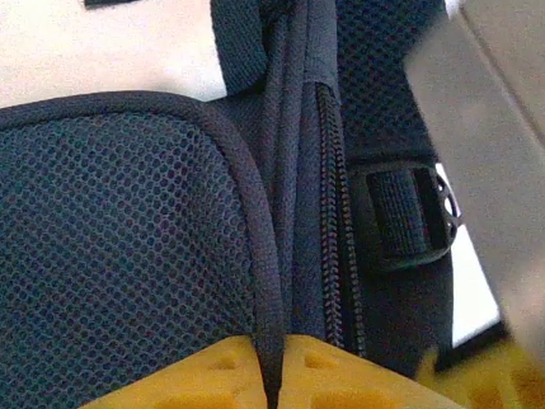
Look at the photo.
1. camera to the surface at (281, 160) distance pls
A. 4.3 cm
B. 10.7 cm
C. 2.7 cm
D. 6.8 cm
B.
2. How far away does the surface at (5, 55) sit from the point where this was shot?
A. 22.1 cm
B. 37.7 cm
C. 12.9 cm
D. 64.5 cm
C.
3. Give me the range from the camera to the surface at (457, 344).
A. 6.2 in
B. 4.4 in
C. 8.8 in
B.
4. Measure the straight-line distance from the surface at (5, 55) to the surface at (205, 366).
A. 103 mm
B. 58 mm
A.
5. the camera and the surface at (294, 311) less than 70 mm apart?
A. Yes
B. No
B.
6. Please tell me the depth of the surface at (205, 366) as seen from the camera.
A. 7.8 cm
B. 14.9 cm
A.
